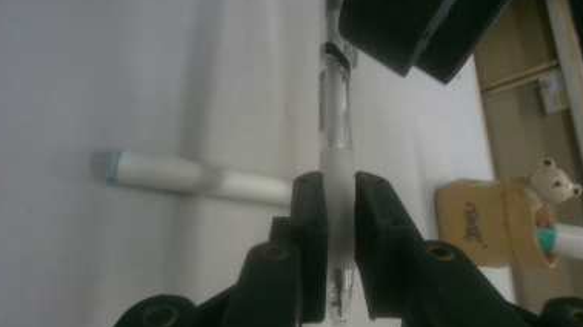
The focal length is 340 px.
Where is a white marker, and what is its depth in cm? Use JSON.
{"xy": [191, 177], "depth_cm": 13.2}
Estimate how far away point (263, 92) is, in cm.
18.1
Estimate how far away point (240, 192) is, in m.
0.15
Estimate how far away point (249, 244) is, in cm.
15.6
